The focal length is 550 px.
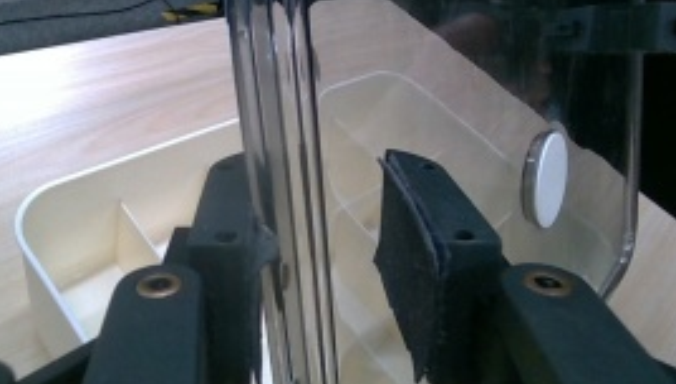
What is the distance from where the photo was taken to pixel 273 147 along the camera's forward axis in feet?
0.283

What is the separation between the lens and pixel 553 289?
7.2 cm

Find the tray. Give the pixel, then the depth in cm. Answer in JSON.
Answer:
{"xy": [49, 226], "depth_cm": 23.8}

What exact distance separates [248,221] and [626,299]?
454 millimetres

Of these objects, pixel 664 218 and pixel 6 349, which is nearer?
pixel 6 349

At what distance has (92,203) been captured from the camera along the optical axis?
0.254 m

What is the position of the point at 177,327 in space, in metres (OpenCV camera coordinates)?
(-0.018, 0.015, 0.061)

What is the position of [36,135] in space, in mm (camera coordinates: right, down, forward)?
(-199, -37, 336)

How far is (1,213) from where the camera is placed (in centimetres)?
29.0

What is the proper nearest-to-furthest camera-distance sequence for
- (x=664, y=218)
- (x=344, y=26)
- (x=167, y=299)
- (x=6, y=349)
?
1. (x=167, y=299)
2. (x=344, y=26)
3. (x=6, y=349)
4. (x=664, y=218)

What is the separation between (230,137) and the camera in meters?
0.308

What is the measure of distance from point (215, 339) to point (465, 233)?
38 millimetres

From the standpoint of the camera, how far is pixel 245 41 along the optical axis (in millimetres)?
82

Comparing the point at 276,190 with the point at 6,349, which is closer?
the point at 276,190

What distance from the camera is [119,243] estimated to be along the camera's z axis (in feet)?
0.932

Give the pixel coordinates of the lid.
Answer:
(440, 21)

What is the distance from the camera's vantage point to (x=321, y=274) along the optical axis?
9.2cm

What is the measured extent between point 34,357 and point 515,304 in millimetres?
256

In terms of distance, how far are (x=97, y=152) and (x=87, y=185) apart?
0.116 meters
